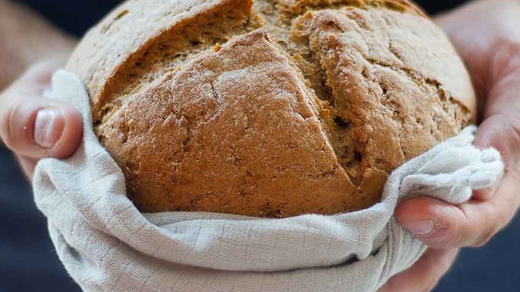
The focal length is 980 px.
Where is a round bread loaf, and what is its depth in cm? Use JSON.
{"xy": [269, 89], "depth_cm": 48.5}
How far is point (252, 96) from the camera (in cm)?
48.3
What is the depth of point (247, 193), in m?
0.481
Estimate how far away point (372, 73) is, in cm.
50.5
